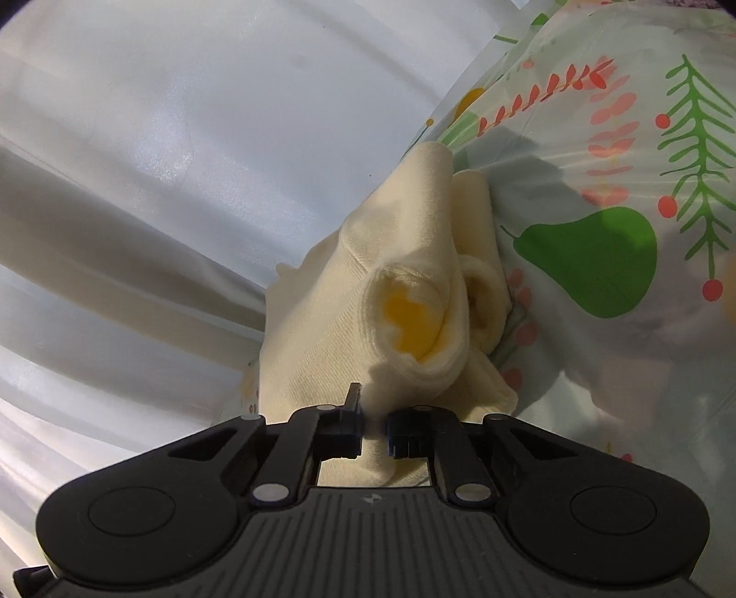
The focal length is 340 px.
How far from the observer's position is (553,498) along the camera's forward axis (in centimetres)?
5.0

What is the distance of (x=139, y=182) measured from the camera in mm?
316

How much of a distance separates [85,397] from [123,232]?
0.37 m

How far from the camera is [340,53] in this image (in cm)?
29.4

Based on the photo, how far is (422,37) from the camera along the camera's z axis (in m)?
0.29

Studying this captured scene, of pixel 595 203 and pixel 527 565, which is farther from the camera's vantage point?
pixel 595 203

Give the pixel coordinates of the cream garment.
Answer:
[331, 331]

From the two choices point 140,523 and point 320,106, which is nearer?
point 140,523

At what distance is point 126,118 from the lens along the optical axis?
26.3 cm

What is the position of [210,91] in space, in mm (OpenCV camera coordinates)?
(-174, -238, 284)

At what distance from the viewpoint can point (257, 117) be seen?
321 millimetres

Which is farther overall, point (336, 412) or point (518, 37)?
point (518, 37)

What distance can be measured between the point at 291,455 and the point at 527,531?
0.166ft

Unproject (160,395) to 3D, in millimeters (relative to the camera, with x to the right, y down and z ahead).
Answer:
(-372, 147, 505)

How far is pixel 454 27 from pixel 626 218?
32.3 centimetres

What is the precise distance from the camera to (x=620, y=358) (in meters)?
0.11

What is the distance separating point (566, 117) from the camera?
16.7 centimetres

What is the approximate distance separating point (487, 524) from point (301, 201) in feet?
1.35
